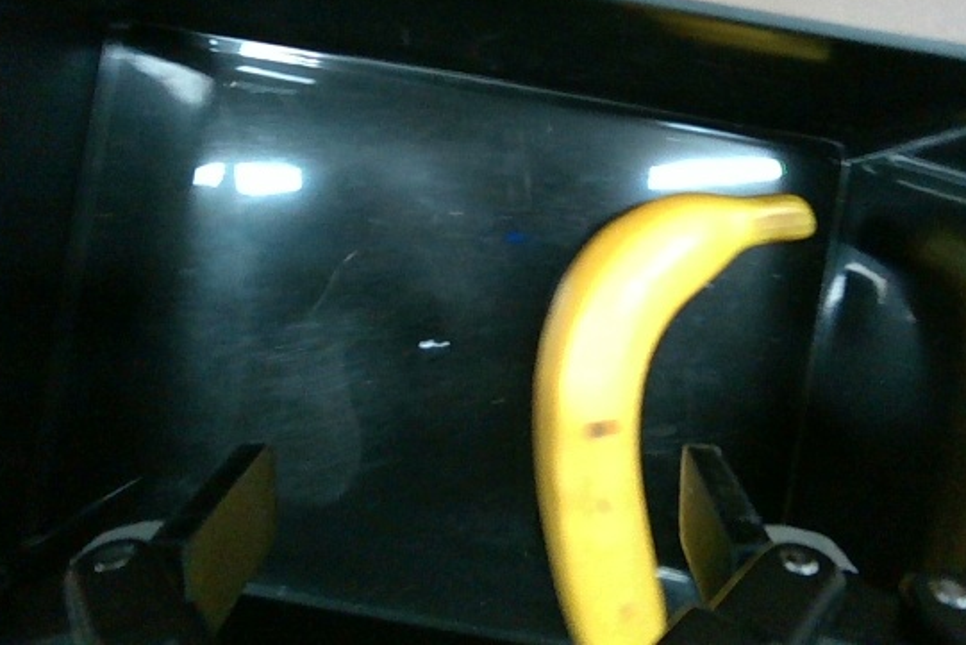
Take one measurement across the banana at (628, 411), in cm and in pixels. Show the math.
Physical size ≈ 15.2 cm
Edge pixels: (559, 598), (709, 195)
Size in the image = √((709 − 559)² + (598 − 195)²) = 430 px
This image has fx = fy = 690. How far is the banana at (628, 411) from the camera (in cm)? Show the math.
Depth = focal length × physical size ÷ size in the image = 690 × 15.2 ÷ 430 = 24.4 cm
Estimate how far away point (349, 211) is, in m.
0.277
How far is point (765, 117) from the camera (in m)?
0.262
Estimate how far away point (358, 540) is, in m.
0.276
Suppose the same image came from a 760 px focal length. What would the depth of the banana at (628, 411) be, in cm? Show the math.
Depth = focal length × physical size ÷ size in the image = 760 × 15.2 ÷ 430 = 26.9 cm
